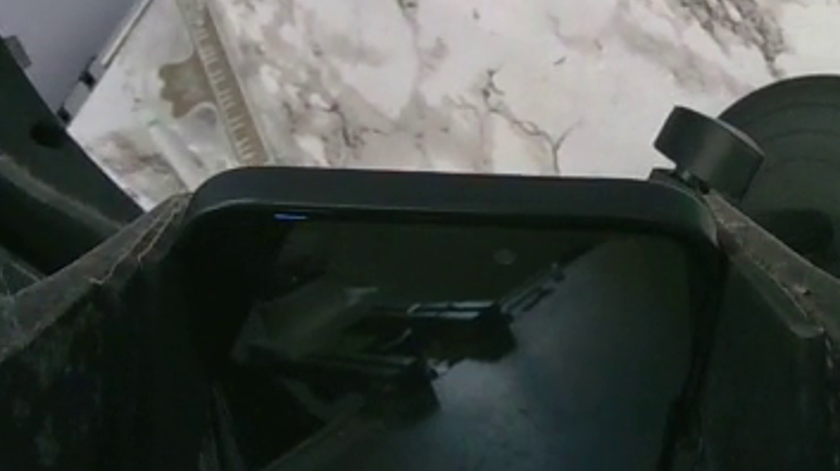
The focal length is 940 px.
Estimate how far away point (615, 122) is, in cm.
40.4
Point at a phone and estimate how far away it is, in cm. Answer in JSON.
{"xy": [453, 377], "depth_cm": 13.1}
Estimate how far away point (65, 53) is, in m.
0.632
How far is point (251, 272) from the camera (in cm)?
12.0
